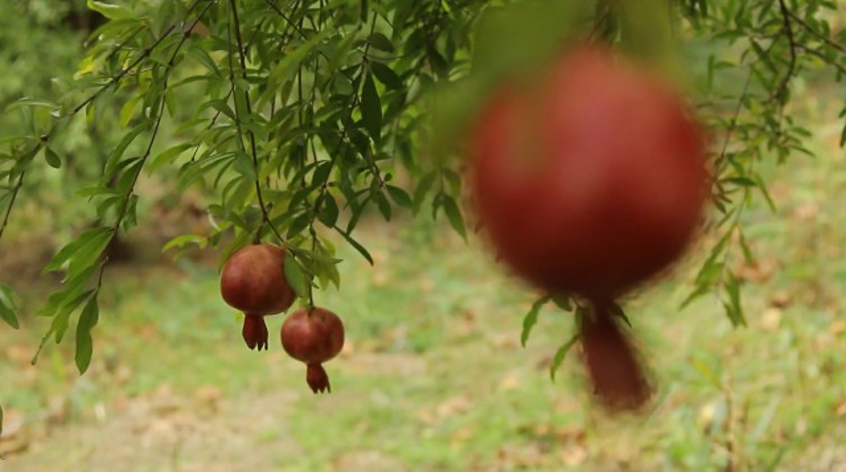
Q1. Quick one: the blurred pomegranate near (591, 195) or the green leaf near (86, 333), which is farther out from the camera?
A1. green leaf

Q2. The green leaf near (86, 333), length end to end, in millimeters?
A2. 50

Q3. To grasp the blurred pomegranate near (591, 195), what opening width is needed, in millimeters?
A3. 62

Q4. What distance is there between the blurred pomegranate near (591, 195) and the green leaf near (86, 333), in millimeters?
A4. 611

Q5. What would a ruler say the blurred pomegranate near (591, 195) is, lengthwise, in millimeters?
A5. 97

